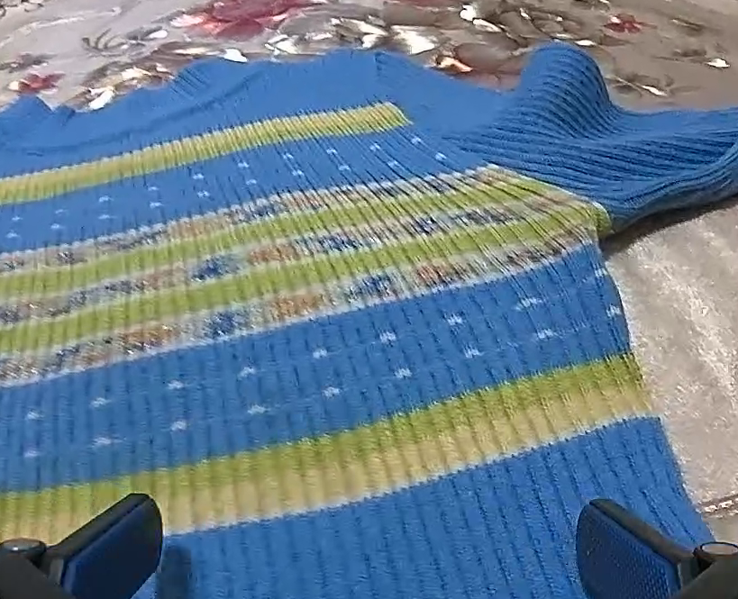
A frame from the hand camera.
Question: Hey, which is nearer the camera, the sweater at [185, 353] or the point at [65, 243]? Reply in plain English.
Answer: The nearer one is the sweater at [185, 353].

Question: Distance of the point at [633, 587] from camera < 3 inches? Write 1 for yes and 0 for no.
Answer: 0

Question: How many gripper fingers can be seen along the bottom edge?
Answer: There are two gripper fingers.

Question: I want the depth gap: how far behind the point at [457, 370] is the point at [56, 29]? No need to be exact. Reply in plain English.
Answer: The gap is 11 inches.

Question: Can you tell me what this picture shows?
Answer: A blue ribbed sweater with green, yellow and multicolored stripes lies spread out on a pale fabric with a floral pattern, with a gripper's two fingers visible at the bottom.

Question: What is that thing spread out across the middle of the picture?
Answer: A blue striped ribbed sweater

